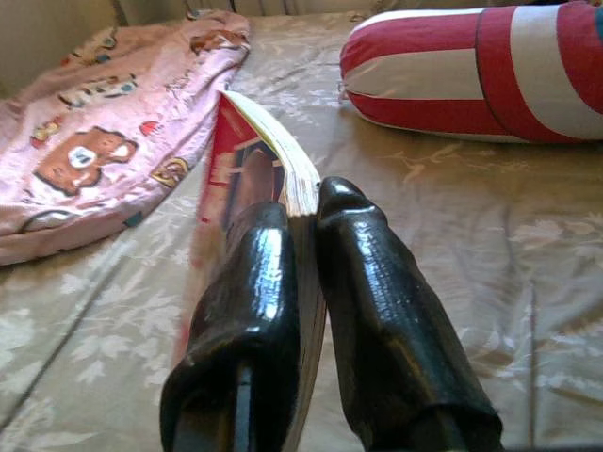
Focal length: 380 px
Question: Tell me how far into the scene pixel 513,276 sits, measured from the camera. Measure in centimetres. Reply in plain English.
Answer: In this image, the depth of pixel 513,276 is roughly 47 centimetres.

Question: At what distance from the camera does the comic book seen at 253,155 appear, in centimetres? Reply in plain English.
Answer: In camera coordinates, the comic book seen at 253,155 has a depth of 14 centimetres.

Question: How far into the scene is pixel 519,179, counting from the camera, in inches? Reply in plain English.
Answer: The depth of pixel 519,179 is 23 inches.

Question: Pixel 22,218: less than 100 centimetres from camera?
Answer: yes

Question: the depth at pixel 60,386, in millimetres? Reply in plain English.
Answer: The distance from the camera to pixel 60,386 is 453 millimetres.

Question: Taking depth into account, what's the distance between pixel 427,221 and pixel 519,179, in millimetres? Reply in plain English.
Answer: The distance from pixel 427,221 to pixel 519,179 is 178 millimetres.

